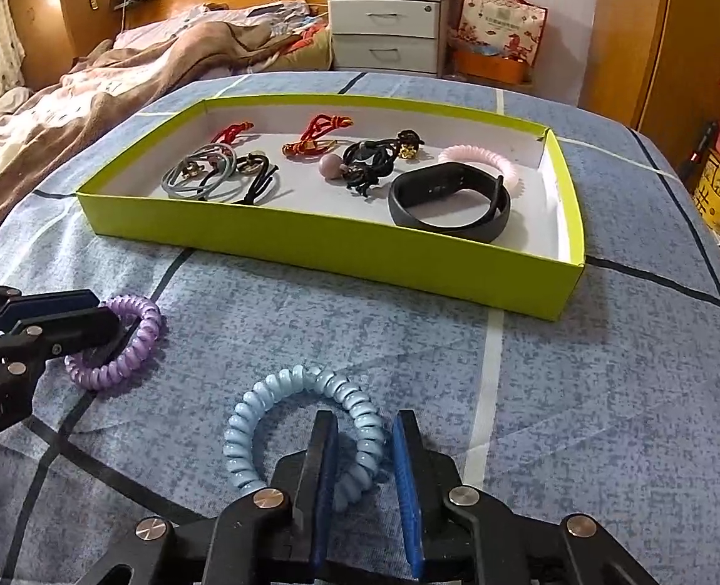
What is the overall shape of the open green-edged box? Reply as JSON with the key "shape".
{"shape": "rectangular"}
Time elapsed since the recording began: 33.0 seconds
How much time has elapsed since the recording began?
33.0 seconds
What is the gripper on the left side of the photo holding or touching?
a purple coiled hair tie
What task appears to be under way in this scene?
sorting bands and hair ties
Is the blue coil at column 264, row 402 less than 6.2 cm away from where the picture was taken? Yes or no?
No
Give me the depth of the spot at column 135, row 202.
17.3 cm
